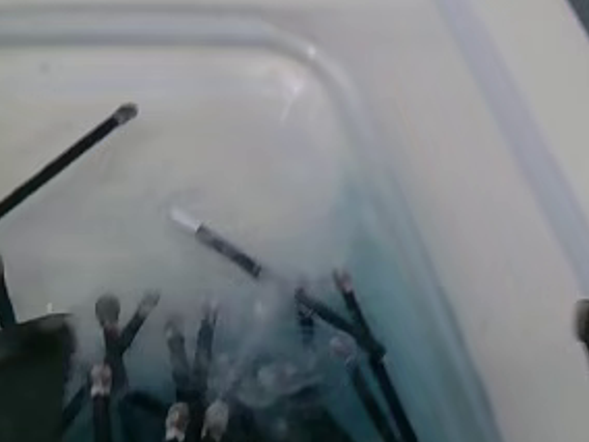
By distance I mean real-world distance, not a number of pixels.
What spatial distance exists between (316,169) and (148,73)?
0.05m

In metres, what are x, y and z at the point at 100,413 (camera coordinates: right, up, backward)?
(-0.039, -0.038, -0.158)

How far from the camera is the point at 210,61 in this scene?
23.0 cm

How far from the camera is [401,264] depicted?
21.2 centimetres

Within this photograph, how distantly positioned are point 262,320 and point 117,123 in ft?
0.20

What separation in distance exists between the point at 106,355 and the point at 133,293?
0.057 ft

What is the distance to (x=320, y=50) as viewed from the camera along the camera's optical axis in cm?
24.6

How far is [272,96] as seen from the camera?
0.755 ft

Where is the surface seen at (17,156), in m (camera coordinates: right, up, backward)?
(-0.065, 0.015, -0.187)

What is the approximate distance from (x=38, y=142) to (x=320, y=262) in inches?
2.92

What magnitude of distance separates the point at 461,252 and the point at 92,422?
110mm

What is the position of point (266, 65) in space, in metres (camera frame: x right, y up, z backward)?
(-0.009, 0.044, -0.236)

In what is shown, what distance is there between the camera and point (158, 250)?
190 mm

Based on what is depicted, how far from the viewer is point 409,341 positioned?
19.9cm

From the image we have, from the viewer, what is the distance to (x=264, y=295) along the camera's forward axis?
0.19 metres

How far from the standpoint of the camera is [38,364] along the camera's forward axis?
0.289ft

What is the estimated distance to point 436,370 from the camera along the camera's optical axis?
0.647ft
